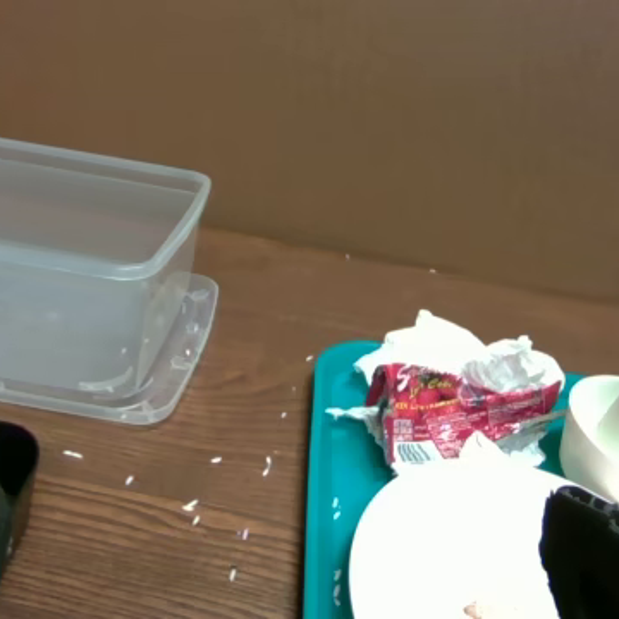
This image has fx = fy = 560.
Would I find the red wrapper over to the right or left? right
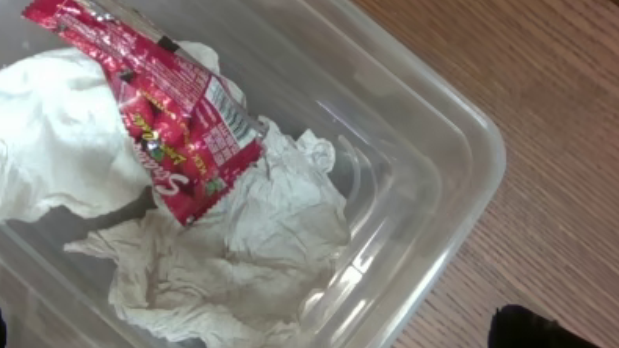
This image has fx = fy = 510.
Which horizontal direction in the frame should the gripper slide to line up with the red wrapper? left
